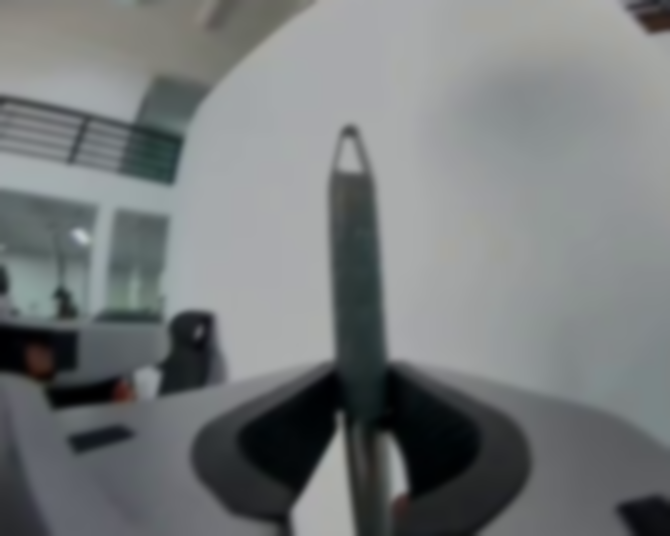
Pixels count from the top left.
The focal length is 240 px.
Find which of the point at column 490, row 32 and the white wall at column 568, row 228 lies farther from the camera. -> The point at column 490, row 32.
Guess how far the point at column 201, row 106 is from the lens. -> Roughly 228.7 cm.
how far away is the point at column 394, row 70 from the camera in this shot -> Roughly 36.9 cm.
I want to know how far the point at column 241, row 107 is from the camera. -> Roughly 103.8 cm.
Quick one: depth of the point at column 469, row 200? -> Roughly 27.8 cm.
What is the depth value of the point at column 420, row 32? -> Roughly 32.3 cm.
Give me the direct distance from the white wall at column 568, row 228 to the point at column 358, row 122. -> Roughly 41.7 cm.
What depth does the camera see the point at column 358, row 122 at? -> Roughly 43.6 cm.
